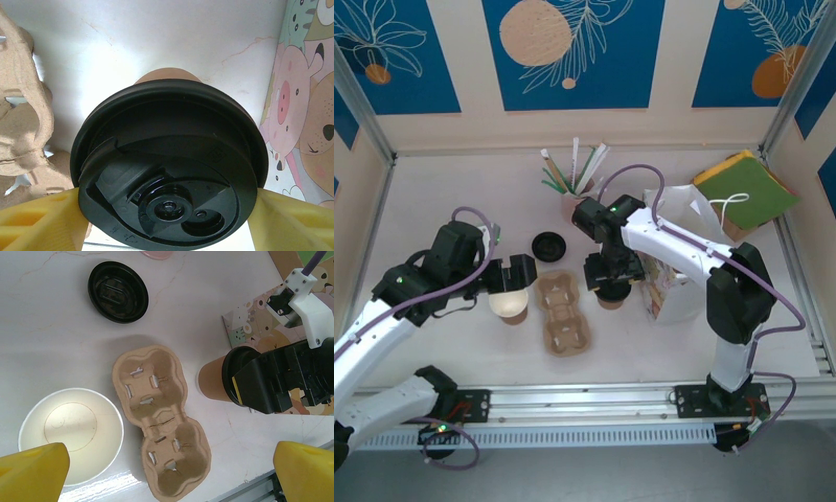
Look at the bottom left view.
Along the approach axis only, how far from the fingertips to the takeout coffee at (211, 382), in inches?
8.4 inches along the approach axis.

